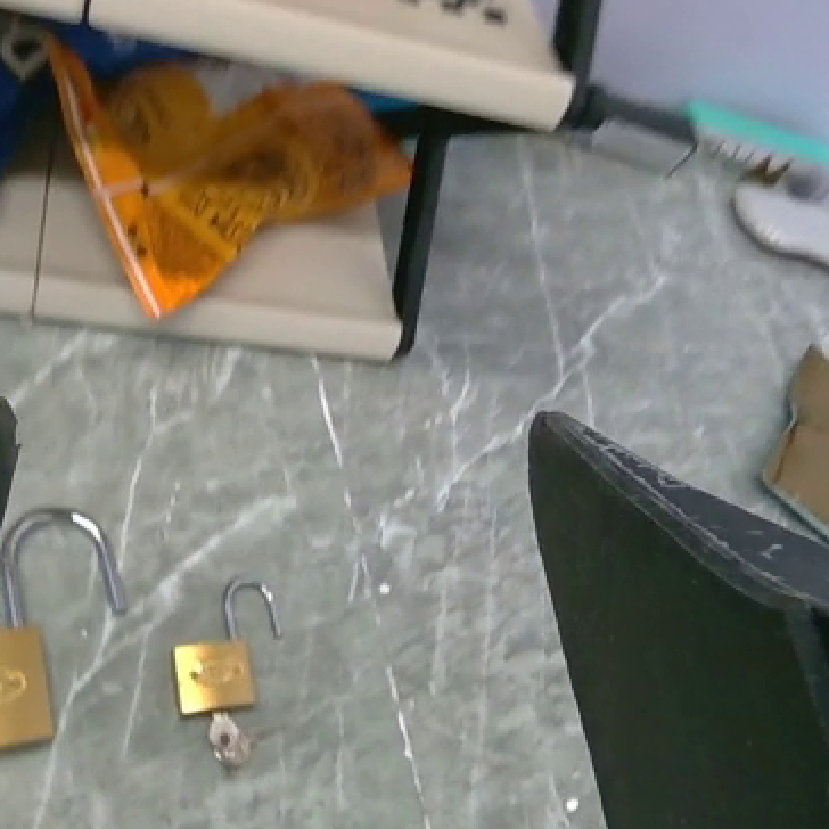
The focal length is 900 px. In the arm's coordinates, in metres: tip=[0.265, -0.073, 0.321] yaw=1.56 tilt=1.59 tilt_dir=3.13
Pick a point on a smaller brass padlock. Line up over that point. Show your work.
Smaller brass padlock: pixel (212, 679)
Going straight down, the gripper lands at: (38, 818)
Gap right in the picture ≈ 0.068 m
Gap up in the picture ≈ 0.064 m
Picture right, in the arm's axes = (cos(yaw), sin(yaw)) = (cos(1.56), sin(1.56)) = (0.011, 1.000)
Picture up, in the arm's axes = (-sin(yaw), cos(yaw)) = (-1.000, 0.011)
Move = gap right · picture right + gap up · picture up = 0.068 · (0.011, 1.000) + 0.064 · (-1.000, 0.011) = (-0.063, 0.069) m
New position = tip + move = (0.265, -0.073) + (-0.063, 0.069) = (0.202, -0.004) m
Length of the move = √((-0.063)² + 0.069²) = 0.093 m
Lined up to begin with (within 0.02 m)? 0.093 ≥ 0.02, so no
